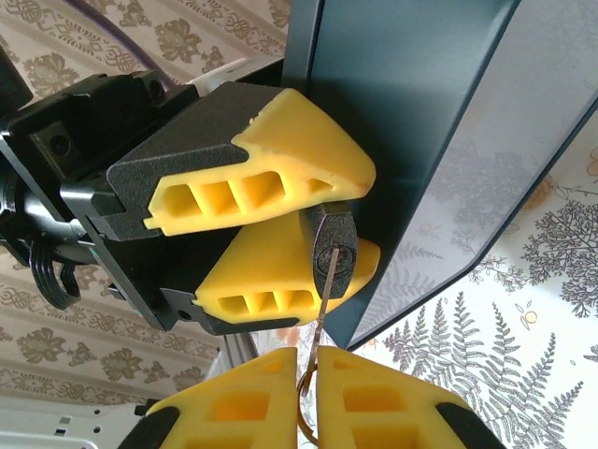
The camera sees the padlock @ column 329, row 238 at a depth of 9.9 cm.
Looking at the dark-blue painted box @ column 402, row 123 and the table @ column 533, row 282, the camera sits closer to the dark-blue painted box.
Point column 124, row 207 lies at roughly 10.2 cm from the camera.
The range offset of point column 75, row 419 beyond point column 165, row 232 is 24.3 cm.
